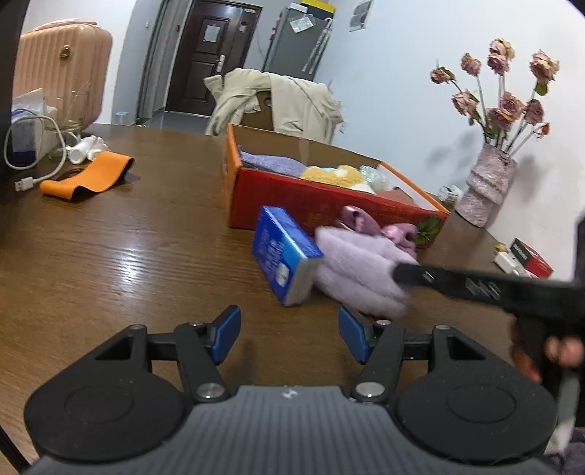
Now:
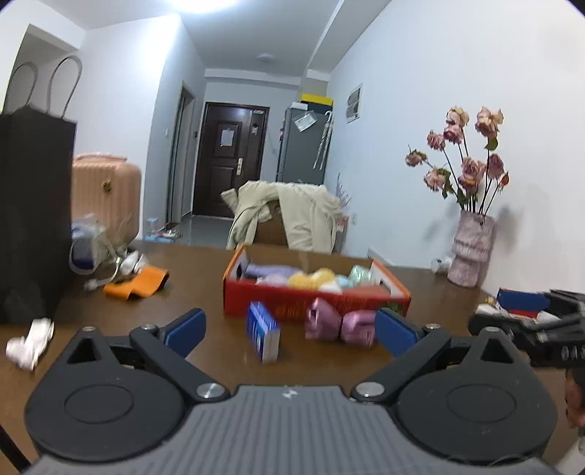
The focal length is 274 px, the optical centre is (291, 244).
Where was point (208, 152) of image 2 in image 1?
[189, 46]
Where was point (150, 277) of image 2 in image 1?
[107, 166]
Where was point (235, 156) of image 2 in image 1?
[217, 53]
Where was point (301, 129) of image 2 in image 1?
[296, 30]
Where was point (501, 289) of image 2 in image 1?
[517, 240]
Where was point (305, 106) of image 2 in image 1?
[305, 9]
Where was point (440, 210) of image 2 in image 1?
[454, 137]
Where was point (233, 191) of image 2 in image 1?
[218, 77]
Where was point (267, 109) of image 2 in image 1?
[259, 8]
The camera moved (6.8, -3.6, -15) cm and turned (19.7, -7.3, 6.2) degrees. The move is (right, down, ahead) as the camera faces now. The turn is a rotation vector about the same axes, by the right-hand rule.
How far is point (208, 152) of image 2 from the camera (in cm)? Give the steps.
Same point in image 1: (189, 46)
Lens distortion: too large to triangulate
Depth by eye ≈ 449.8 cm
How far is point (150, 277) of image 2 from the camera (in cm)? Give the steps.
Same point in image 1: (107, 166)
Lens distortion: too large to triangulate
Depth by eye ≈ 48.4 cm
